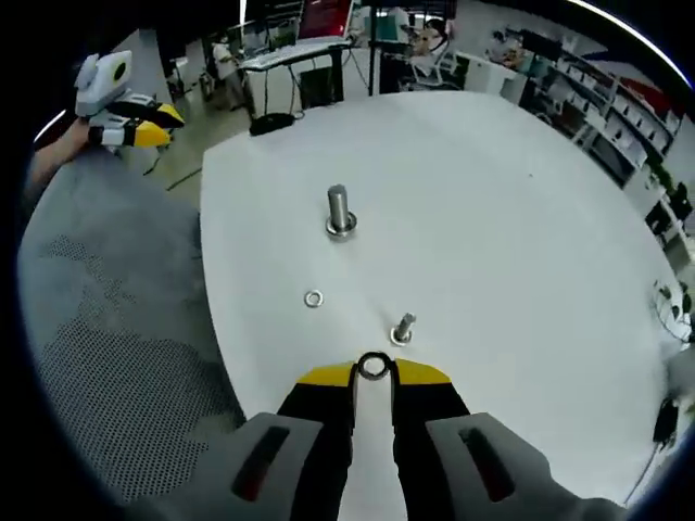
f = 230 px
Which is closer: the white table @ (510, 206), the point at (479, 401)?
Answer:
The point at (479, 401).
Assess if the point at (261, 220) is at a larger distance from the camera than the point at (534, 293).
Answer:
Yes.
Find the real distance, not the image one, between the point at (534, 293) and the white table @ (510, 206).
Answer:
15.2 cm.
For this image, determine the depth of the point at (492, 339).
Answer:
20.2 cm.
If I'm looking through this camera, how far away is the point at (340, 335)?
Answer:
20.9 cm.
